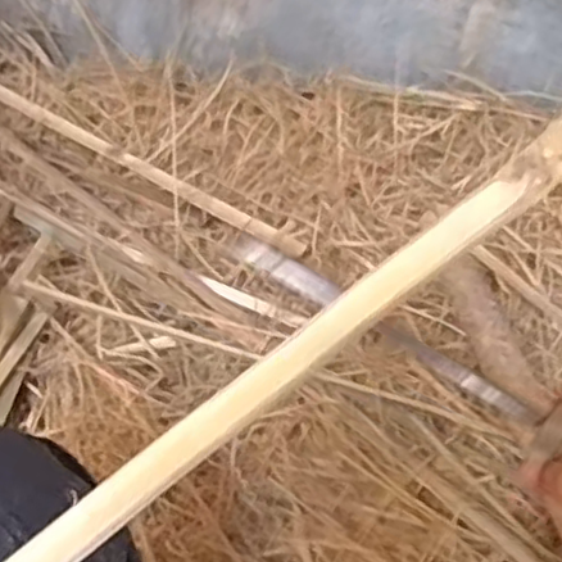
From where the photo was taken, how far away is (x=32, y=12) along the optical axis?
3.971 feet

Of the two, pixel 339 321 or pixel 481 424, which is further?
pixel 481 424

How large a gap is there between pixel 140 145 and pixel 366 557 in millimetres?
602

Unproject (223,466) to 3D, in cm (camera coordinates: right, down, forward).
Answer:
(-5.3, 17.2, 77.7)

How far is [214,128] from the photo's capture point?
1064 millimetres

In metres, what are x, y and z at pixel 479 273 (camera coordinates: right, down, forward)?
(0.186, -0.005, 0.830)

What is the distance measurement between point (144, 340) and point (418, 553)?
0.345m

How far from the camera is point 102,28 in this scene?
1.160 m

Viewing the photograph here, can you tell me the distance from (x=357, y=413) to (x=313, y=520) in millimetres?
111

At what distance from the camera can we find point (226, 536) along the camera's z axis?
0.763 metres

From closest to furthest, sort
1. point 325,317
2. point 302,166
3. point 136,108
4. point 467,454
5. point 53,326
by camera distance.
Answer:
point 325,317 < point 467,454 < point 53,326 < point 302,166 < point 136,108

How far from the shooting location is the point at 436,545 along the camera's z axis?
2.509 ft

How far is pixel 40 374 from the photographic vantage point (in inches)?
34.60

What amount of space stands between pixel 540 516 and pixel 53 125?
2.556ft

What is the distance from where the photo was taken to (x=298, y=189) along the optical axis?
99.3 centimetres

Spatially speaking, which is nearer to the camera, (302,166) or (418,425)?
(418,425)

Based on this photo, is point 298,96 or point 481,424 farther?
point 298,96

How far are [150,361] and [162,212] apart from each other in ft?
0.729

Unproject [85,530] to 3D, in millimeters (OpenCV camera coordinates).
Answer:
(-93, 119, 394)

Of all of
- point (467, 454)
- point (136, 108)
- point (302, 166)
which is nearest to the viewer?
point (467, 454)

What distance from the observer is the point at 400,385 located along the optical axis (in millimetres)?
831

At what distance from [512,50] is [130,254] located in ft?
1.488

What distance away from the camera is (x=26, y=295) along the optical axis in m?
0.900
